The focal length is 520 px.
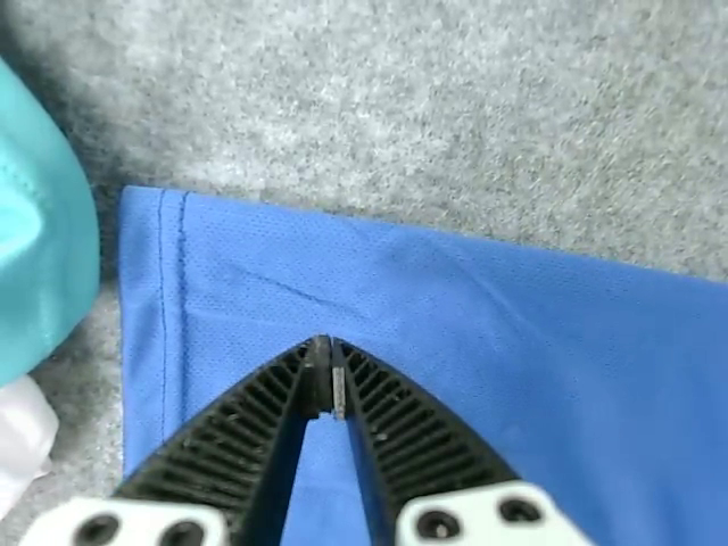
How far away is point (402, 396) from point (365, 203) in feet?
0.221

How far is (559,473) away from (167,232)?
14.4 centimetres

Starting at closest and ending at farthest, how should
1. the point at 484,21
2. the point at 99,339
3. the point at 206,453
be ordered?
the point at 206,453 < the point at 484,21 < the point at 99,339

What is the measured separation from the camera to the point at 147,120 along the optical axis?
0.144m

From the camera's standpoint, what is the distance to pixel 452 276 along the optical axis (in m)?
0.157

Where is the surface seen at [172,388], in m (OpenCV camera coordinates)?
(-0.057, 0.039, 0.165)

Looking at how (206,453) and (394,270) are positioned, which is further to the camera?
(394,270)

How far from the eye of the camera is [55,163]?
0.119 metres

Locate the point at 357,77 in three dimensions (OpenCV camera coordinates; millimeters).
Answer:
(2, -52, 143)

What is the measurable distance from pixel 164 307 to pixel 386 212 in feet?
0.240

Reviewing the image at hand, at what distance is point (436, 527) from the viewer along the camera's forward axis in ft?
0.239

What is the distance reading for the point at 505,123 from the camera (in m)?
0.147

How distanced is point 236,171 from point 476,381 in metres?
0.098

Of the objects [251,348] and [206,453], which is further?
[251,348]

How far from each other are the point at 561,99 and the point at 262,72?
0.083m

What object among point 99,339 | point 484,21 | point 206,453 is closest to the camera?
point 206,453

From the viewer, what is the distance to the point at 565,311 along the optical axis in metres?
0.160

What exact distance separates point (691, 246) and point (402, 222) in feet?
0.284

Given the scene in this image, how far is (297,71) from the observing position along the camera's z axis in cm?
14.2

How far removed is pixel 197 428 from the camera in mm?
94

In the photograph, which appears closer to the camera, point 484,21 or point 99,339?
point 484,21

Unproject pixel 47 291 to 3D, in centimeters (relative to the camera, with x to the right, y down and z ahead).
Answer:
(-7.4, 0.6, 12.6)

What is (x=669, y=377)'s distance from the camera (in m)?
0.165
